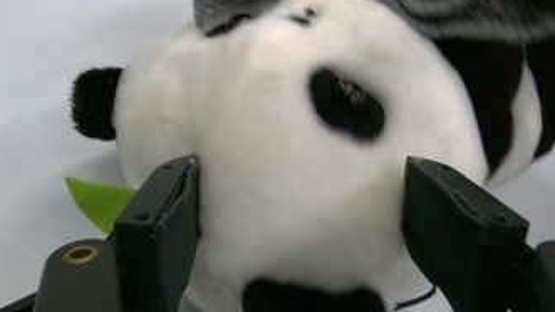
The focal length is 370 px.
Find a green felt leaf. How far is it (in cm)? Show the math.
Position in the image: (101, 200)
Edge pixels: (94, 223), (100, 183)
Apparent size = sqrt((100 - 94)^2 + (223 - 183)^2) = 40 px
Actual size: about 1.7 cm
Distance = focal length * actual size / apparent size = 370 * 1.7 / 40 = 15.7 cm
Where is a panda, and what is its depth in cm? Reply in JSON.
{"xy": [300, 91], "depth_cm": 11.2}
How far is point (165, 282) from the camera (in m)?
0.070
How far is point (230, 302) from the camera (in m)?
0.102
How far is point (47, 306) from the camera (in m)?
0.053
